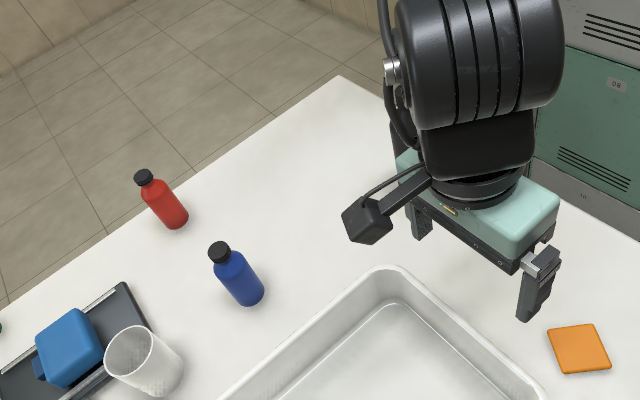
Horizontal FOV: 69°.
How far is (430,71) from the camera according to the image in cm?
22.4

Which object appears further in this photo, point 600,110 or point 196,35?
point 196,35

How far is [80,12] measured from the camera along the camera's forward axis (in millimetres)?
3279

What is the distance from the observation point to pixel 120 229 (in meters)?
0.83

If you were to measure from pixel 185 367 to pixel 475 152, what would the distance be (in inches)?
20.18

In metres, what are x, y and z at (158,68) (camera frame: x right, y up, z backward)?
(-0.955, 0.778, -2.740)

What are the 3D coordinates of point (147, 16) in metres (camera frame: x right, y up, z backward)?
(-1.205, 1.282, -3.237)

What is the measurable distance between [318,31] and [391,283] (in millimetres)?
2247

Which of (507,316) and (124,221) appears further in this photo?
(124,221)

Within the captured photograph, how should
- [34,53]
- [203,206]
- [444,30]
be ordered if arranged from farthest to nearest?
[34,53] > [203,206] > [444,30]

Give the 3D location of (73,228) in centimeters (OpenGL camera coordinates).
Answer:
(-108.3, -12.5, -203.6)

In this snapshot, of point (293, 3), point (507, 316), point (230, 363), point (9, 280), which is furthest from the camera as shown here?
point (293, 3)

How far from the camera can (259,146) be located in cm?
87.5

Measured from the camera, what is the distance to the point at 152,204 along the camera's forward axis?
736 millimetres

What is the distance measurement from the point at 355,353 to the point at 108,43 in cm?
319.2

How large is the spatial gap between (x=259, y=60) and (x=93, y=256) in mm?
1926

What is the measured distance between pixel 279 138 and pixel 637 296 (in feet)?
1.98

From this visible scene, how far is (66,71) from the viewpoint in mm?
3010

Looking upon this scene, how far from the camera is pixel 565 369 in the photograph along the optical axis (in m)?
0.51

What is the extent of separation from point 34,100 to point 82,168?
93.9 cm

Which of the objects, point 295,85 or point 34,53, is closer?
point 295,85

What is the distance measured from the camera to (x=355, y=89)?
0.91 m

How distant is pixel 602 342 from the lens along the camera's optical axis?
520mm
